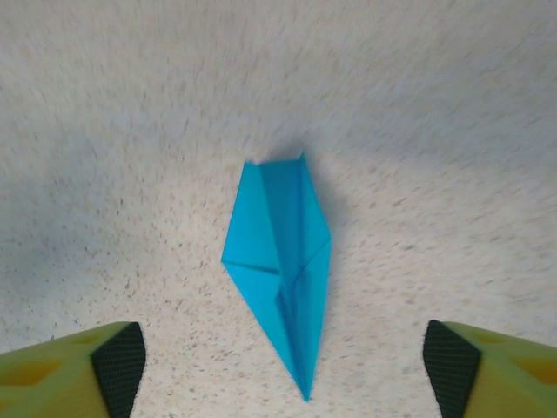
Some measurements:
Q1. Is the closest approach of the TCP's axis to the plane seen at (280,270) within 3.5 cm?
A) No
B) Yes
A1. A

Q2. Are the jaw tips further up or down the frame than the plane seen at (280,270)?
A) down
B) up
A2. A

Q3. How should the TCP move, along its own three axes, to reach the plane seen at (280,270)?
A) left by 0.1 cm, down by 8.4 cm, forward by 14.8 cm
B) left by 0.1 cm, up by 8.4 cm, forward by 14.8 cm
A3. A

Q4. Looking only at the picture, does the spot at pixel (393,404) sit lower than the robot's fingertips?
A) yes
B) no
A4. A

